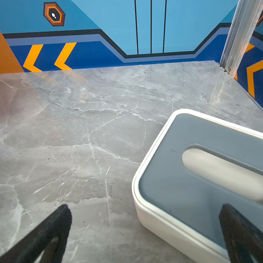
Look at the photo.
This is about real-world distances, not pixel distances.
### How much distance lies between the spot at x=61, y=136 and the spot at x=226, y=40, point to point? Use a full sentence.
A straight line from the spot at x=61, y=136 to the spot at x=226, y=40 would be 474 mm long.

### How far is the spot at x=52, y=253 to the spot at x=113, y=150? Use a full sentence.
Taking depth into account, the spot at x=52, y=253 and the spot at x=113, y=150 are 147 mm apart.

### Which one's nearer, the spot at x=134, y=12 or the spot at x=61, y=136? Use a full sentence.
Of the spot at x=134, y=12 and the spot at x=61, y=136, the shallower in depth is the spot at x=61, y=136.

